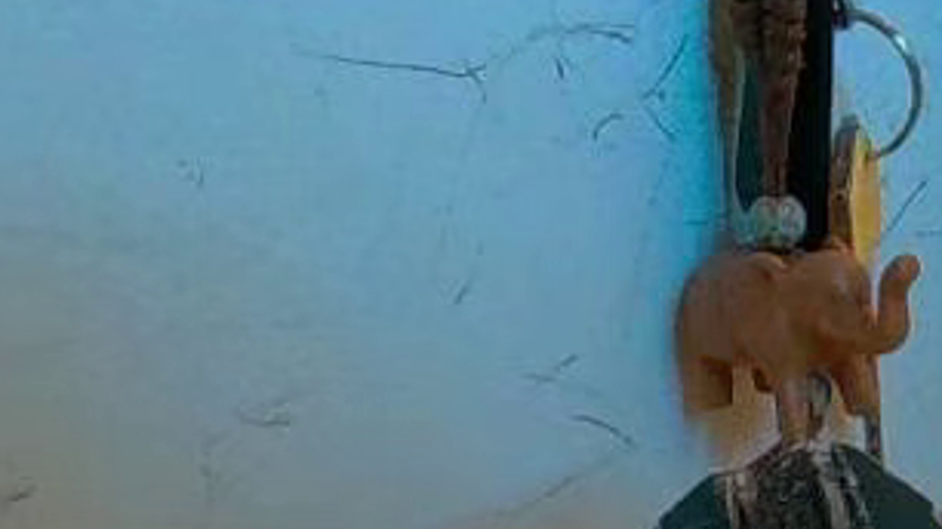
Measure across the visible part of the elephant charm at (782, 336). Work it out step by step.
Actual size ≈ 2.3 cm
Opposite edges: (677, 315), (879, 356)
Apparent size = √((879 - 677)² + (356 - 315)²) = 206 px
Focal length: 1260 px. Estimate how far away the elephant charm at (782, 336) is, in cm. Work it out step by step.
Distance from the camera = focal length · actual size / apparent size = 1260 · 2.3 / 206 = 14.1 cm
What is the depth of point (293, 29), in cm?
11.5
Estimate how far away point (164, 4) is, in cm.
10.8
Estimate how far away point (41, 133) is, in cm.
10.6
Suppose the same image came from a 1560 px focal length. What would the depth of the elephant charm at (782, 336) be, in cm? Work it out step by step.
Distance from the camera = focal length · actual size / apparent size = 1560 · 2.3 / 206 = 17.4 cm
